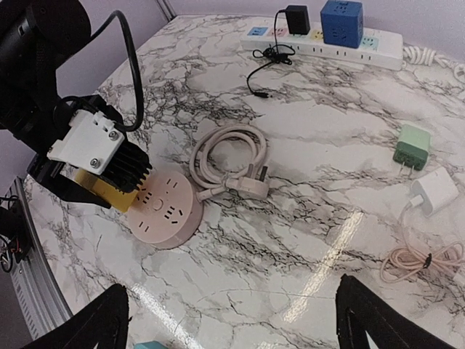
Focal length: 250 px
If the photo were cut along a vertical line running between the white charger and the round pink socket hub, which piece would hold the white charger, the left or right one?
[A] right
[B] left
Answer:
A
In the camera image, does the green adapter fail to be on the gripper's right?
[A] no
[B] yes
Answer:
A
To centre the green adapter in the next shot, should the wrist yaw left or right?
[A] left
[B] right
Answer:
B
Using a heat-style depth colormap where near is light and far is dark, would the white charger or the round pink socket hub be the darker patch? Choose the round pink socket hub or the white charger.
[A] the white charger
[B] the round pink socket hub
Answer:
B
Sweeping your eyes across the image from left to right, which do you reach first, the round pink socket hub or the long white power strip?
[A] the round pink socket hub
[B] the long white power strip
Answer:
A
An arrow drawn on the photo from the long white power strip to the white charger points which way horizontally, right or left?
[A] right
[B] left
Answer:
A
